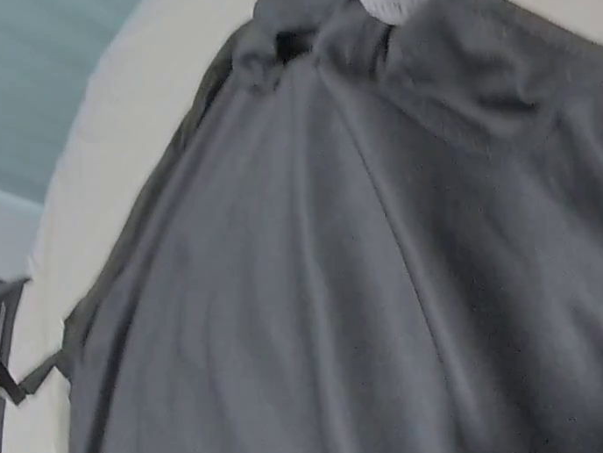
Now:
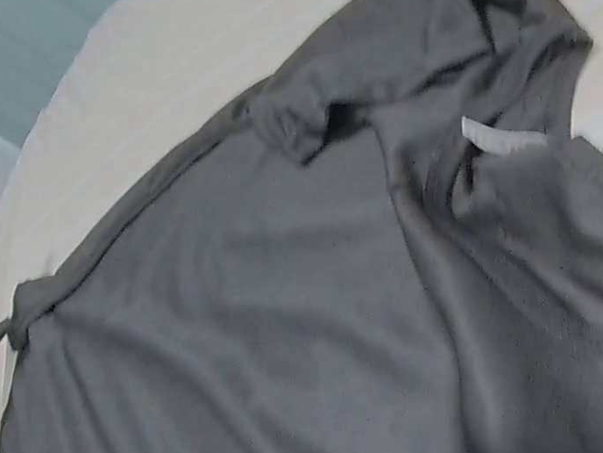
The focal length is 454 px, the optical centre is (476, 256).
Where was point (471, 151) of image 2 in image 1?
[384, 30]
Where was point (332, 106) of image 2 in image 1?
[279, 37]
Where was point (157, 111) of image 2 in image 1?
[155, 114]
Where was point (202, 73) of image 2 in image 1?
[188, 69]
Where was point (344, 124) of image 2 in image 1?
[294, 50]
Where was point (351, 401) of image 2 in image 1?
[313, 260]
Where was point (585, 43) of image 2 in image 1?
out of view
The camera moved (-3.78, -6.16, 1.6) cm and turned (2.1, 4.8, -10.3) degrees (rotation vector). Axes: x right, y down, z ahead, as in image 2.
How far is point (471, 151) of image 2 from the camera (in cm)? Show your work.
Same point in image 1: (384, 30)
Lens distortion: too large to triangulate
Estimated depth ≈ 17.9 cm
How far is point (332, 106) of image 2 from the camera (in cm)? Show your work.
Same point in image 1: (279, 37)
Lens distortion: too large to triangulate
Estimated depth ≈ 22.5 cm
